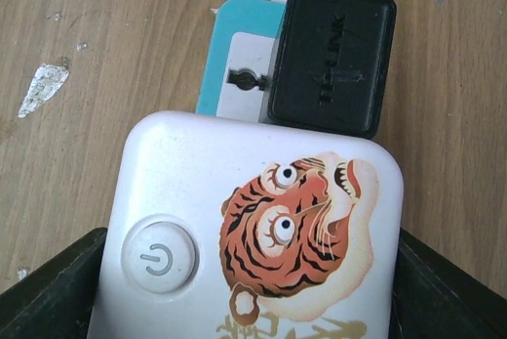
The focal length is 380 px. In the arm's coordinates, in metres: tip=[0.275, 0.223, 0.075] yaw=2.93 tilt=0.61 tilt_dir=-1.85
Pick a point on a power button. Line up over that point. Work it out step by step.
Power button: pixel (157, 253)
Where the gripper would land: (242, 247)
Gap right in the image ≈ -0.017 m
Gap up in the image ≈ 0.003 m
Image right, in the arm's axes = (cos(yaw), sin(yaw)) = (cos(2.93), sin(2.93)) = (-0.978, 0.210)
Image up, in the arm's axes = (-sin(yaw), cos(yaw)) = (-0.210, -0.978)
Move = gap right × image right + gap up × image up = -0.017 × (-0.978, 0.210) + 0.003 × (-0.210, -0.978) = (0.016, -0.007) m
Goal = tip + move = (0.275, 0.223) + (0.016, -0.007) = (0.291, 0.216) m
Length of the move = √(0.016² + (-0.007)²) = 0.017 m
Lined up before moving (within 0.02 m)? 0.017 < 0.02, so yes
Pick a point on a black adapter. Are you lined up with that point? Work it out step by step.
Black adapter: pixel (327, 80)
Where the gripper would land: (242, 247)
Gap right in the image ≈ 0.019 m
Gap up in the image ≈ 0.039 m
Image right, in the arm's axes = (cos(yaw), sin(yaw)) = (cos(2.93), sin(2.93)) = (-0.978, 0.210)
Image up, in the arm's axes = (-sin(yaw), cos(yaw)) = (-0.210, -0.978)
Move = gap right × image right + gap up × image up = 0.019 × (-0.978, 0.210) + 0.039 × (-0.210, -0.978) = (-0.027, -0.034) m
Goal = tip + move = (0.275, 0.223) + (-0.027, -0.034) = (0.248, 0.189) m
Length of the move = √((-0.027)² + (-0.034)²) = 0.043 m
Lined up (within 0.02 m)? 0.043 ≥ 0.02, so no
